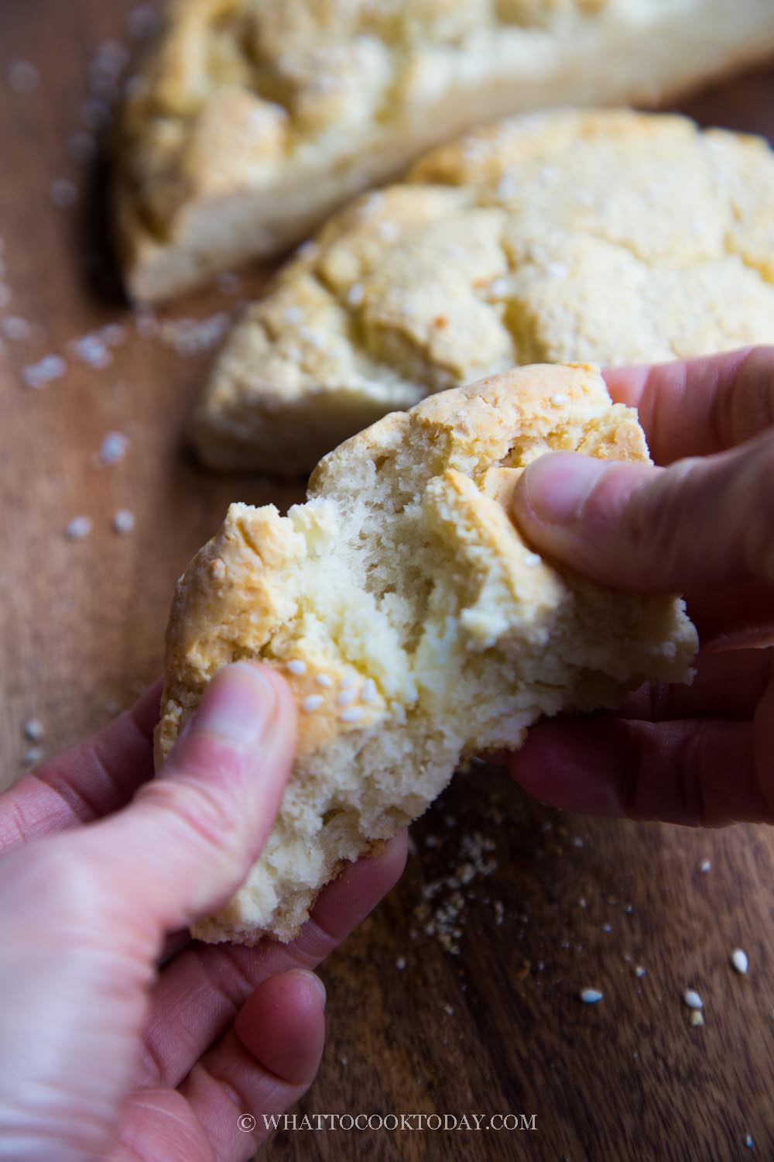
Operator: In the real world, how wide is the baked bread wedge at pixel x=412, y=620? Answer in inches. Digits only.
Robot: 2.3
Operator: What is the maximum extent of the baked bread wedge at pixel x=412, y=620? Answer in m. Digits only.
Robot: 0.108
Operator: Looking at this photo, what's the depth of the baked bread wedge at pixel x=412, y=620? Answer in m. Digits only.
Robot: 0.218
